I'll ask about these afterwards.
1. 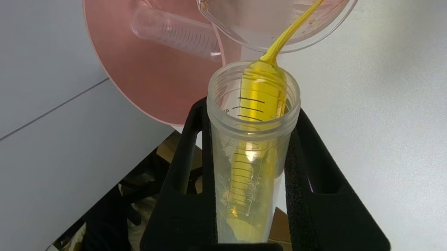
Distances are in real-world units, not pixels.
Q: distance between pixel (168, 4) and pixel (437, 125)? 25.4 centimetres
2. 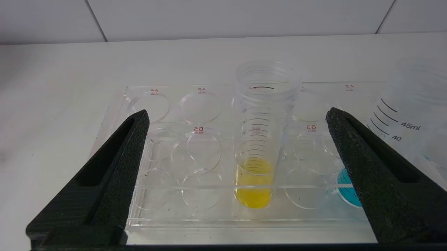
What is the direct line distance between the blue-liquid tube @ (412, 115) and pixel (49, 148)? 29.5 centimetres
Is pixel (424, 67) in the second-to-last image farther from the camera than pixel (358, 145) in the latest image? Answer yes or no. yes
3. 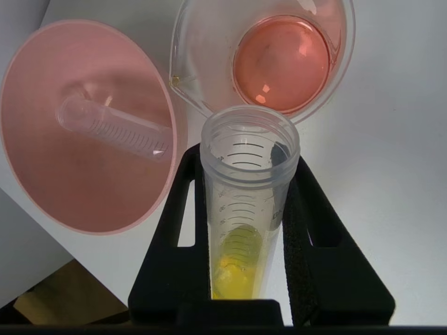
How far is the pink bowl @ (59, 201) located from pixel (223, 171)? 19.4 centimetres
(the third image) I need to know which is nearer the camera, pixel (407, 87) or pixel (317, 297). pixel (317, 297)
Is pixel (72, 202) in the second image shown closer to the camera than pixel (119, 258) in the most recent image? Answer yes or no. yes
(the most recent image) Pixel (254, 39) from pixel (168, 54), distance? 7.5 centimetres
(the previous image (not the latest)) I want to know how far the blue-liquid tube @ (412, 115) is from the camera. 10.1 centimetres
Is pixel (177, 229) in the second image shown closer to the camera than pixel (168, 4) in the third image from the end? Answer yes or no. yes
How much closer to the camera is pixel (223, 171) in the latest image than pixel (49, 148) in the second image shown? 13.0 centimetres
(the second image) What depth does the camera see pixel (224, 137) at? 23.0 centimetres
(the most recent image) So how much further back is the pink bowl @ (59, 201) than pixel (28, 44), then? 3.8 centimetres
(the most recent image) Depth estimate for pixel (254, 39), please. 23.2 centimetres
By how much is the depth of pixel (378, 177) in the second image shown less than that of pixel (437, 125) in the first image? 14.3 centimetres
